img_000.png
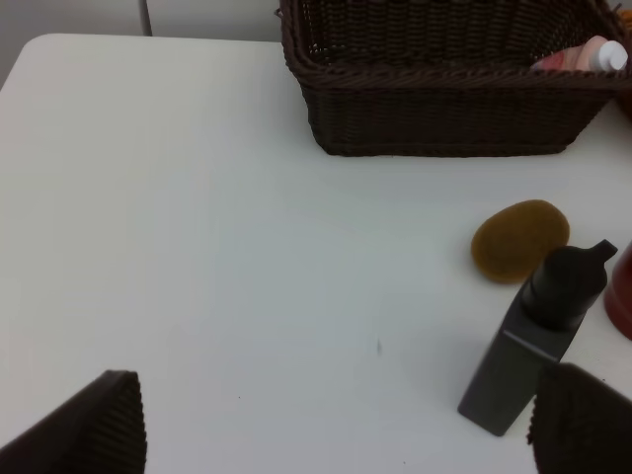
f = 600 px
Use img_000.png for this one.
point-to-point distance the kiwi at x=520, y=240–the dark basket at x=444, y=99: 14.6 cm
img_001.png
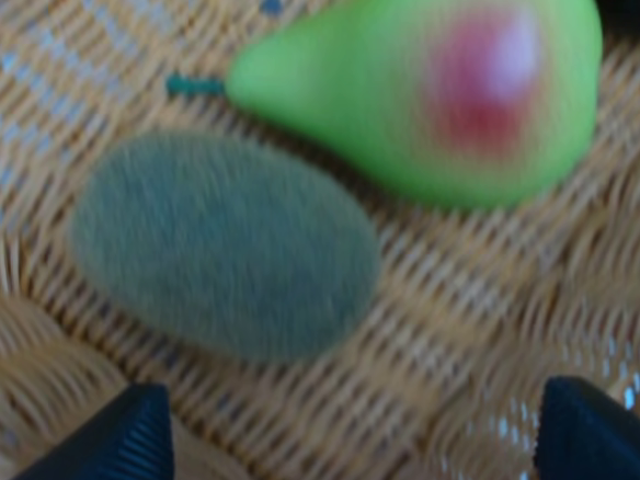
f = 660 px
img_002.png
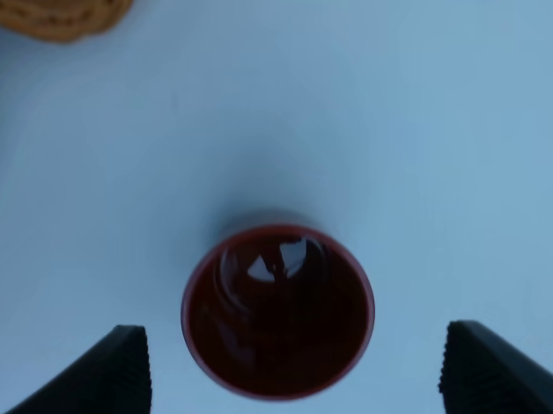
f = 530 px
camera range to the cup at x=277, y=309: 29.7 cm
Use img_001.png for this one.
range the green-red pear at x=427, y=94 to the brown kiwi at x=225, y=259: 5.9 cm
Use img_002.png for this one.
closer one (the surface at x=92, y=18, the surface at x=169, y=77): the surface at x=92, y=18
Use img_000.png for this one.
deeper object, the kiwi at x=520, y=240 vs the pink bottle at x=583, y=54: the pink bottle
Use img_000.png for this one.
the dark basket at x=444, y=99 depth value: 53.6 cm
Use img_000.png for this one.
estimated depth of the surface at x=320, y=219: 55.3 cm
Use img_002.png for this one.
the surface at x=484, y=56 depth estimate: 29.1 cm
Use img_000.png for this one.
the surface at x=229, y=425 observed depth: 41.9 cm
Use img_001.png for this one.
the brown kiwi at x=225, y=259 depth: 14.8 cm
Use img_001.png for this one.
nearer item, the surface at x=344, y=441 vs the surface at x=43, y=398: the surface at x=43, y=398
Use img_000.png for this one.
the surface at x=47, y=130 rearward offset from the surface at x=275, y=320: 13.9 cm
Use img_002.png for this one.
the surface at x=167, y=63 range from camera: 28.7 cm
